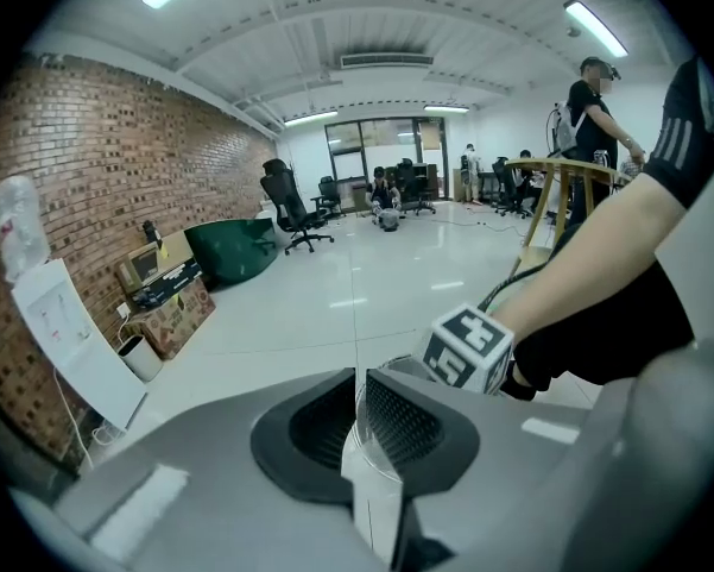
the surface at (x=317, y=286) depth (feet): 4
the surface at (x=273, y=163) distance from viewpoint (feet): 5
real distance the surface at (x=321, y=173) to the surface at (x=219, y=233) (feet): 12
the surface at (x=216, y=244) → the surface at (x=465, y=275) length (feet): 7
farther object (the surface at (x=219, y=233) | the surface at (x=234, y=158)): surface at (x=234, y=158)
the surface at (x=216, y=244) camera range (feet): 4
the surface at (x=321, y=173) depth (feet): 13
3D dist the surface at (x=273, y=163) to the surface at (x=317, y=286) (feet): 5
